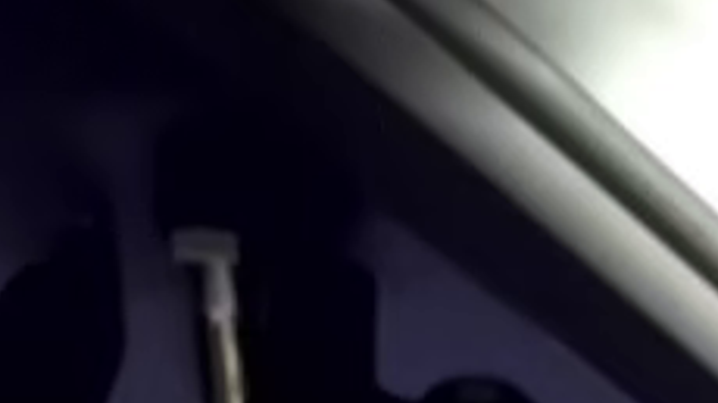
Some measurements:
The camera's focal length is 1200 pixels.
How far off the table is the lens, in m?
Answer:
0.164 m.
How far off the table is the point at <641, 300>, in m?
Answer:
0.000 m.
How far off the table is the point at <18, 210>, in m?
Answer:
0.018 m.
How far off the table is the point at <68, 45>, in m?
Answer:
0.025 m.
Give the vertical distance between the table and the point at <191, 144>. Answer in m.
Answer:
0.018 m.
